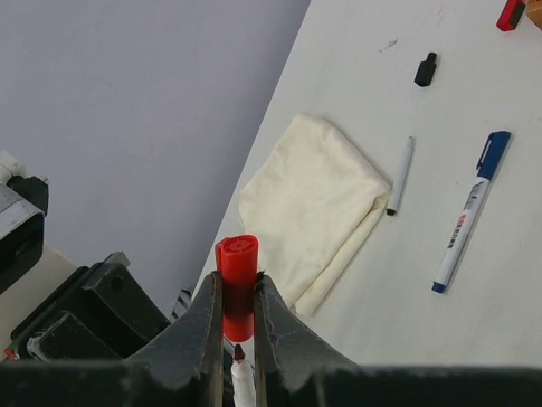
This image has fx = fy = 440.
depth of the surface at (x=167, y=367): 7 cm
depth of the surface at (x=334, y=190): 51 cm
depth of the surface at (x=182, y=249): 80 cm
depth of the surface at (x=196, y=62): 76 cm
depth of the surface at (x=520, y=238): 33 cm
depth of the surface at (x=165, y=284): 80 cm
